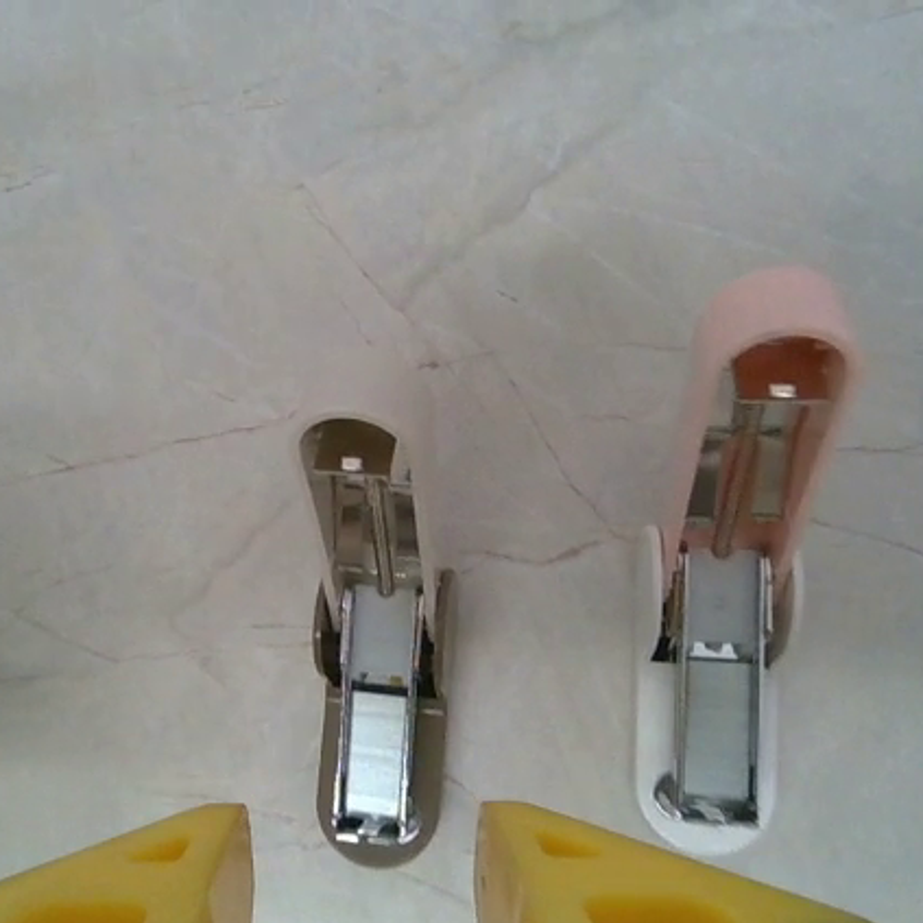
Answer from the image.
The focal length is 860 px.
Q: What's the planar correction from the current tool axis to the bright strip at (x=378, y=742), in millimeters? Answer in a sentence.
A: Aligning the claw with the bright strip at (x=378, y=742) in the end effector's frame takes 5 mm right and 46 mm down.
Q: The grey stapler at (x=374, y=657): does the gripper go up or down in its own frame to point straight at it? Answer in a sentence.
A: In the gripper's own frame, the vertical direction toward the grey stapler at (x=374, y=657) is down.
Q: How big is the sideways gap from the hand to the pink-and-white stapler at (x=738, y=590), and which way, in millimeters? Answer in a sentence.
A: Relative to the jaws, the side-to-side position of the pink-and-white stapler at (x=738, y=590) is 73 mm right.
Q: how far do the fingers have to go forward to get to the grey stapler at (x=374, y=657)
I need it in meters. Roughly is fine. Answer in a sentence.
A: The gripper's remaining advance to be level with the grey stapler at (x=374, y=657) is 0.08 m.
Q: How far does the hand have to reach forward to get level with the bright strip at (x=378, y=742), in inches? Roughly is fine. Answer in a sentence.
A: Along the tool axis, the bright strip at (x=378, y=742) sits beyond the tool tip by 3 in.
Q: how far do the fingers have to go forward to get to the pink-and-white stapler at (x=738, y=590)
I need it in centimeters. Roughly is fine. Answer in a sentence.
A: The axial distance from the jaws to the pink-and-white stapler at (x=738, y=590) is 7 cm.
